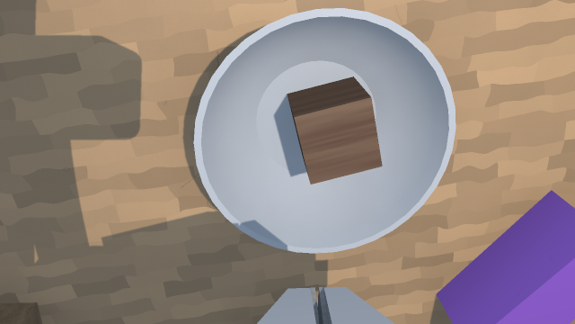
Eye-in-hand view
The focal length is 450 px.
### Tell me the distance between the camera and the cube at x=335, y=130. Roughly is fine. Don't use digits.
nineteen centimetres

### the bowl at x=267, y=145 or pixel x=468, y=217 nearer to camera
the bowl at x=267, y=145

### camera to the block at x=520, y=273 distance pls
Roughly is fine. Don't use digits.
twenty-four centimetres

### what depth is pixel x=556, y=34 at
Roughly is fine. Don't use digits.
twenty-two centimetres

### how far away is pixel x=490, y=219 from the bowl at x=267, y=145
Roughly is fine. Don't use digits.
fourteen centimetres

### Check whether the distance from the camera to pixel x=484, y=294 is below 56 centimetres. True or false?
true

